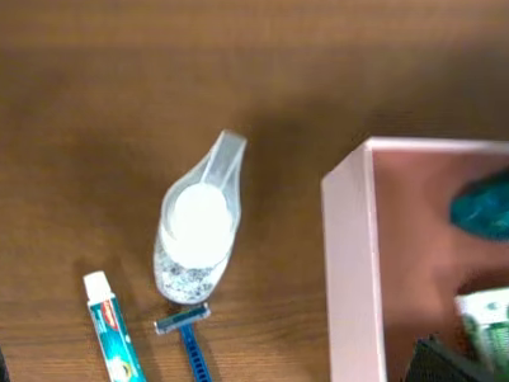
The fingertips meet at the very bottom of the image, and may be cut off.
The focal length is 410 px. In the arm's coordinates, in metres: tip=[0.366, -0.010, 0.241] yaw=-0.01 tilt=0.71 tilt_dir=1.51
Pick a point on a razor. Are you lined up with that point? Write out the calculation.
Razor: pixel (185, 321)
Going straight down, the gripper lands at: (195, 335)
Error right in the image ≈ -0.008 m
Error up in the image ≈ 0.011 m
Image right, in the arm's axes = (cos(yaw), sin(yaw)) = (cos(-0.01), sin(-0.01)) = (1.000, -0.010)
Image up, in the arm's axes = (-sin(yaw), cos(yaw)) = (0.010, 1.000)
Move = error right * image right + error up * image up = -0.008 * (1.000, -0.010) + 0.011 * (0.010, 1.000) = (-0.008, 0.011) m
Target = tip + move = (0.366, -0.010) + (-0.008, 0.011) = (0.358, 0.001) m
Length of the move = sqrt((-0.008)^2 + 0.011^2) = 0.014 m
Lined up (within 0.02 m)? 0.014 < 0.02, so yes
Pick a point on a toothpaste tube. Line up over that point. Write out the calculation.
Toothpaste tube: pixel (122, 371)
Going straight down, the gripper lands at: (195, 335)
Error right in the image ≈ -0.056 m
Error up in the image ≈ -0.027 m
Image right, in the arm's axes = (cos(yaw), sin(yaw)) = (cos(-0.01), sin(-0.01)) = (1.000, -0.010)
Image up, in the arm's axes = (-sin(yaw), cos(yaw)) = (0.010, 1.000)
Move = error right * image right + error up * image up = -0.056 * (1.000, -0.010) + (-0.027) * (0.010, 1.000) = (-0.056, -0.026) m
Target = tip + move = (0.366, -0.010) + (-0.056, -0.026) = (0.310, -0.036) m
Length of the move = sqrt((-0.056)^2 + (-0.026)^2) = 0.062 m
Lined up before moving (within 0.02 m)? 0.062 >= 0.02, so no
